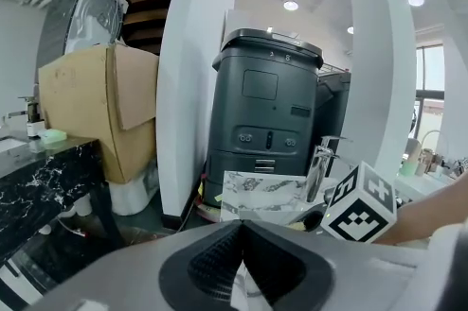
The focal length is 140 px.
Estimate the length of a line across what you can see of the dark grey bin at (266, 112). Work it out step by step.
Actual size ≈ 53.2 cm
Edges: (211, 115), (313, 122)
Size in the image = sqrt((313 - 211)^2 + (122 - 115)^2) = 102 px
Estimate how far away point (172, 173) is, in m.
0.616
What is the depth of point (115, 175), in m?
0.407
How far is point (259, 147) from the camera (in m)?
0.692
